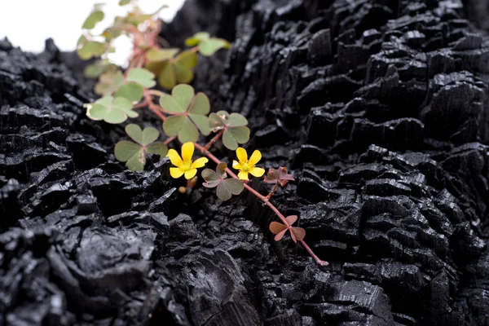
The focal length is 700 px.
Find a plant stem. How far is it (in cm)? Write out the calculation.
Location: (264, 201)
Endpoints: (194, 143), (326, 263)
Size in pixels = √((326 − 194)² + (263 − 143)²) = 178 px
Real size ≈ 5.5 cm
Depth = focal length × real size ÷ size in pixels = 700 × 5.5 ÷ 178 = 21.6 cm
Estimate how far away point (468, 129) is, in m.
0.233
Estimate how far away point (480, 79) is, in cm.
23.7
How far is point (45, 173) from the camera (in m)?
0.209
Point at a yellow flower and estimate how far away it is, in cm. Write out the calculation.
Location: (185, 162)
Endpoints: (169, 168), (206, 157)
Size in pixels = √((206 − 169)² + (168 − 157)²) = 39 px
Real size ≈ 1.2 cm
Depth = focal length × real size ÷ size in pixels = 700 × 1.2 ÷ 39 = 21.5 cm
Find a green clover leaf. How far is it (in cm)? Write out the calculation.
Location: (126, 84)
Endpoints: (95, 86), (154, 81)
Size in pixels = √((154 − 95)² + (86 − 81)²) = 59 px
Real size ≈ 2.2 cm
Depth = focal length × real size ÷ size in pixels = 700 × 2.2 ÷ 59 = 26.1 cm
